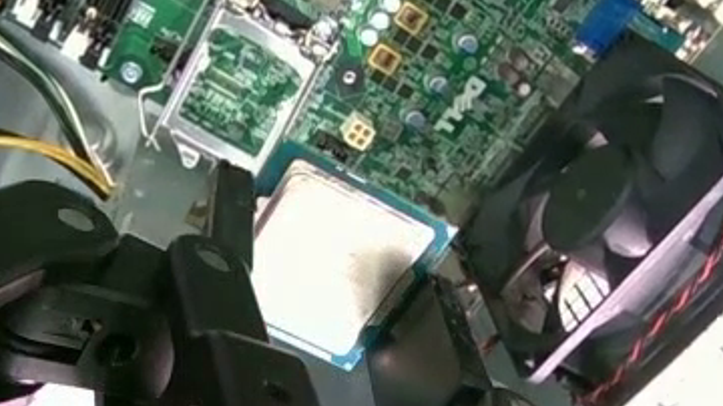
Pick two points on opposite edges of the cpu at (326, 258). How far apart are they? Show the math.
Physical size ~ 3.2 cm
Edges: (285, 336), (362, 192)
Apparent size = sqrt((362 - 285)**2 + (336 - 192)**2) = 163 px
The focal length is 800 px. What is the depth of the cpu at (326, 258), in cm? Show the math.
Distance from the camera = focal length * physical size / apparent size = 800 * 3.2 / 163 = 15.7 cm
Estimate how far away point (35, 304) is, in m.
0.102
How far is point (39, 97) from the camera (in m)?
0.335
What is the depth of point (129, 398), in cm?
11.3
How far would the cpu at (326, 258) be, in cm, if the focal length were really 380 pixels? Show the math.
Distance from the camera = focal length * physical size / apparent size = 380 * 3.2 / 163 = 7.5 cm
